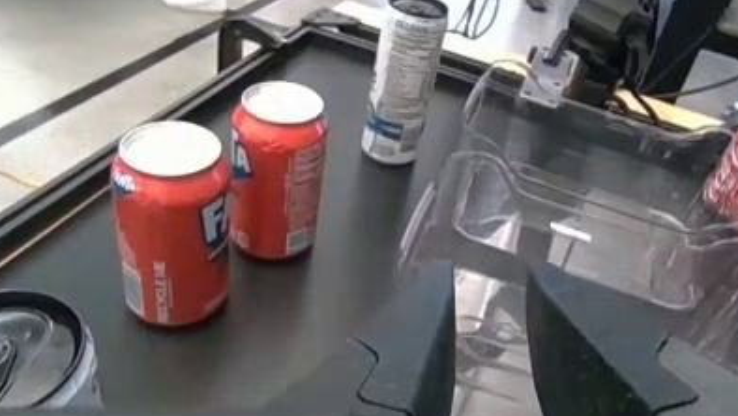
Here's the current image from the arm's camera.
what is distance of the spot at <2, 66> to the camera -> 97.6in.
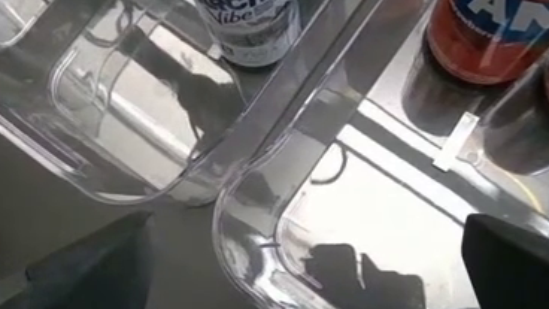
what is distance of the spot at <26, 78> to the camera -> 12.8in.
